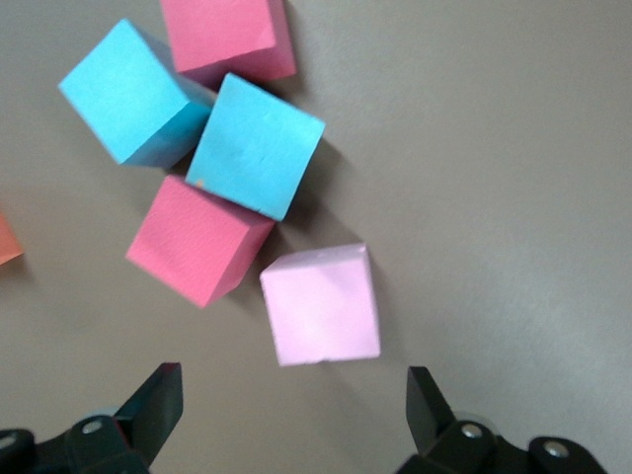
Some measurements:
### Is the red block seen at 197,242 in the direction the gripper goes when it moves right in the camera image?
no

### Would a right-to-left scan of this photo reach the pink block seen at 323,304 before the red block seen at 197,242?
yes

